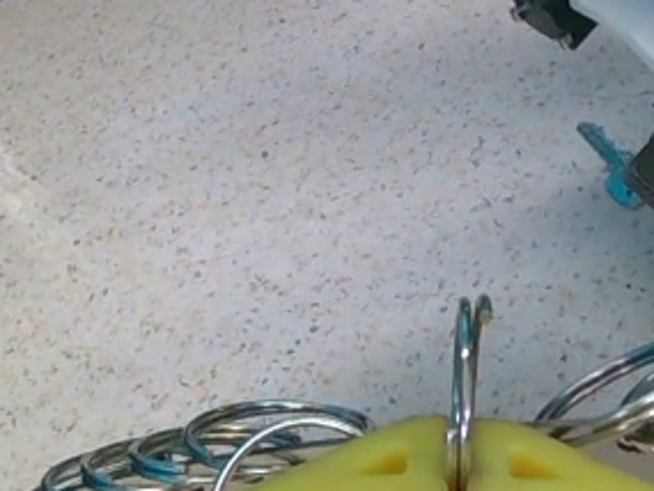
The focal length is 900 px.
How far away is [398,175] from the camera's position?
0.397 metres

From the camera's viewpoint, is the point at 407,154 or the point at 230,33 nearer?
the point at 407,154

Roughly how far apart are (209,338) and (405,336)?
8.5 cm

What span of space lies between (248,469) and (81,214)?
14.09 inches

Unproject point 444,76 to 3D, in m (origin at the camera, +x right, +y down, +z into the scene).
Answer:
(0.057, -0.082, 0.426)

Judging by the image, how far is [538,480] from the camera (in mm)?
78

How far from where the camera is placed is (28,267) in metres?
0.451

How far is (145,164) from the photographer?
46.9 cm

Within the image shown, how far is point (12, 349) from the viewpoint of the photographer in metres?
0.421

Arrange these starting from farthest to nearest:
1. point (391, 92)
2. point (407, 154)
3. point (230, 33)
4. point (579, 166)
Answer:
point (230, 33), point (391, 92), point (407, 154), point (579, 166)

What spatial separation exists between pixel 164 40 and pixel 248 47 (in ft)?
0.215

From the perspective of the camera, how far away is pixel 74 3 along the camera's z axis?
605mm

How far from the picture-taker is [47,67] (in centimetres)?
56.3

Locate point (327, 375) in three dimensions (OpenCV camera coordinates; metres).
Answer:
(0.001, 0.048, 0.348)

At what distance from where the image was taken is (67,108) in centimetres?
52.7

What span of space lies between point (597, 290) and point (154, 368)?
0.594ft

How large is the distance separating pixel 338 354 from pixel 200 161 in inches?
5.82

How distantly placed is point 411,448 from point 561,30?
195mm

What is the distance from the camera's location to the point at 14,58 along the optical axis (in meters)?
0.586

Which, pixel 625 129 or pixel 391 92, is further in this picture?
pixel 391 92

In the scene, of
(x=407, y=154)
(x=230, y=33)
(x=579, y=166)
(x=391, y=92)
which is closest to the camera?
(x=579, y=166)

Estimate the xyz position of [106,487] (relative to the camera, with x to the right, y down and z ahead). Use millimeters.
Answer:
(-31, 34, 138)

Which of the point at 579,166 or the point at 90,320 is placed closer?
the point at 579,166
